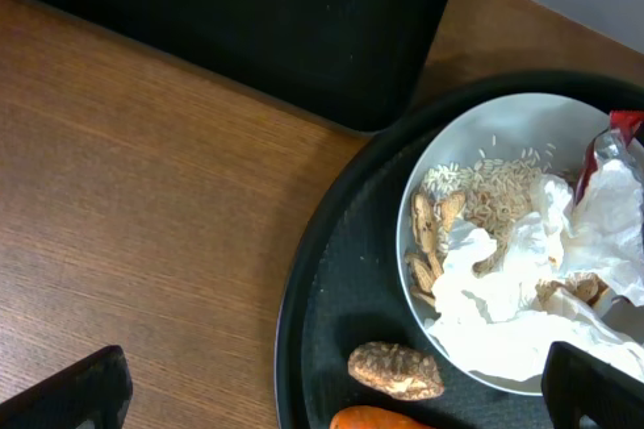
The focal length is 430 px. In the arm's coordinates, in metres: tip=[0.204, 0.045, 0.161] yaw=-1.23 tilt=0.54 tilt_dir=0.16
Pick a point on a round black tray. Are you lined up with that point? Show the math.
Round black tray: pixel (343, 308)
Spot straight below the gripper: (308, 295)
Error right in the picture: about 0.022 m
Error up in the picture: about -0.009 m
Picture right, in the arm's axes = (cos(yaw), sin(yaw)) = (cos(-1.23), sin(-1.23)) = (0.334, -0.942)
Picture up, in the arm's axes = (-sin(yaw), cos(yaw)) = (0.942, 0.334)
Move = error right * picture right + error up * picture up = 0.022 * (0.334, -0.942) + (-0.009) * (0.942, 0.334) = (-0.001, -0.024) m
Target = tip + move = (0.204, 0.045) + (-0.001, -0.024) = (0.203, 0.021) m
Distance to move = sqrt((-0.001)^2 + (-0.024)^2) = 0.024 m
Lined up (within 0.02 m)? 0.024 >= 0.02, so no
